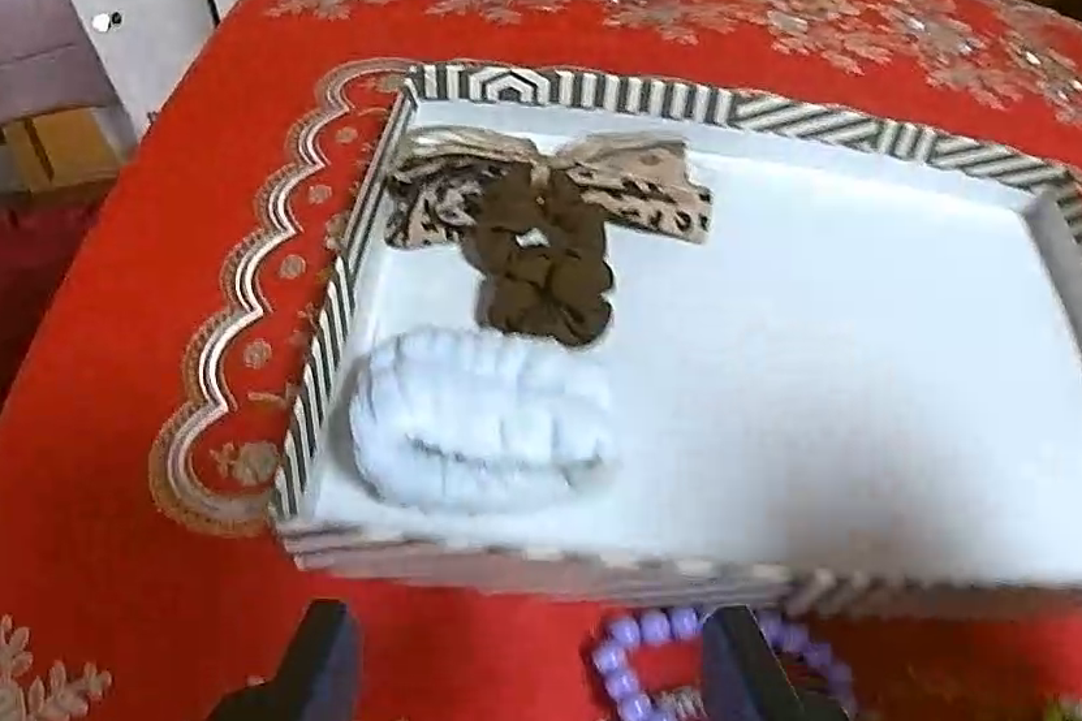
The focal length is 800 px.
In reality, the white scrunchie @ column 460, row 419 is 3.1 inches wide.
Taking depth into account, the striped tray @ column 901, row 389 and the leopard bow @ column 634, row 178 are 5.2 inches apart.
